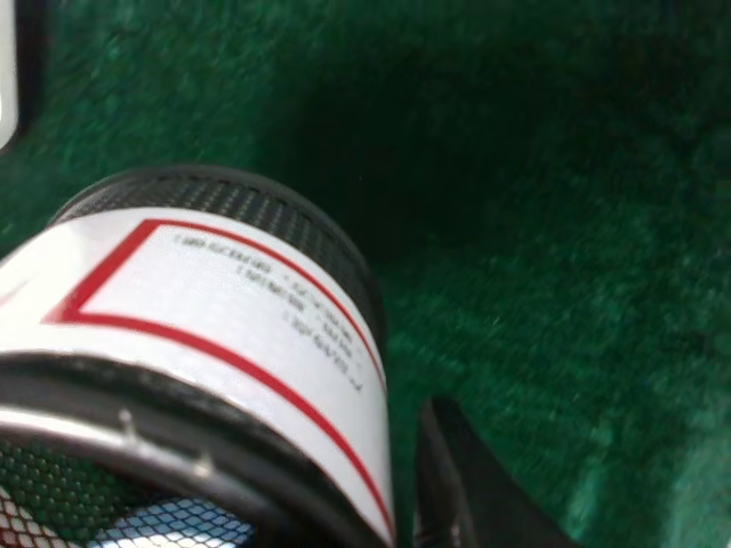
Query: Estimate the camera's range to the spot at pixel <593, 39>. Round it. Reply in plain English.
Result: The scene depth at the spot at pixel <593, 39> is 0.27 meters.
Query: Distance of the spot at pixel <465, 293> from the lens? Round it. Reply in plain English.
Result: The range from the camera to the spot at pixel <465, 293> is 0.27 meters.
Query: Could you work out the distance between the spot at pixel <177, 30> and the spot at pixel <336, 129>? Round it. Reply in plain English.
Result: Measured point to point, the spot at pixel <177, 30> and the spot at pixel <336, 129> are 0.07 meters apart.
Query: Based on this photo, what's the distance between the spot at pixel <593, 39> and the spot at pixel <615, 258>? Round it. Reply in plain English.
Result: The distance from the spot at pixel <593, 39> to the spot at pixel <615, 258> is 0.08 meters.
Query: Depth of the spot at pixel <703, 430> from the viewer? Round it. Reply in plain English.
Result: The spot at pixel <703, 430> lies at roughly 0.28 meters from the camera.
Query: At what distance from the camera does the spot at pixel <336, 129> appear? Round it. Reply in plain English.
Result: The spot at pixel <336, 129> appears at a camera distance of 0.27 meters.
